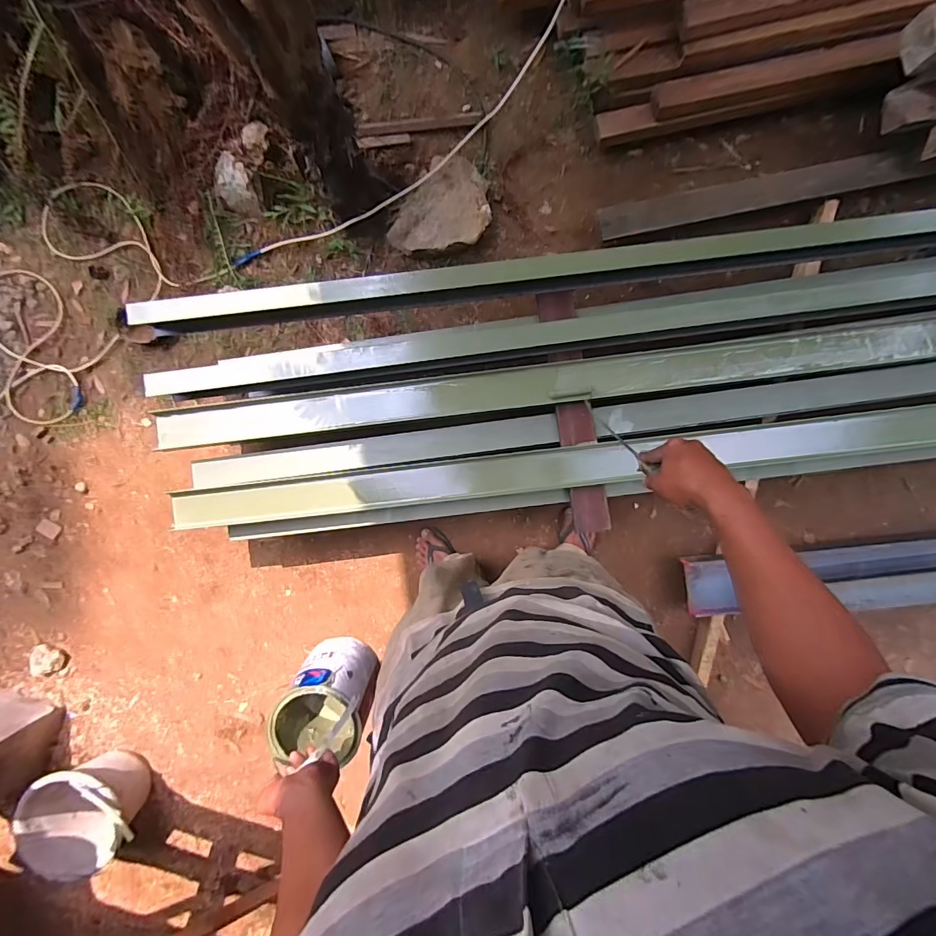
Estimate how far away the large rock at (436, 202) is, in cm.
130.2
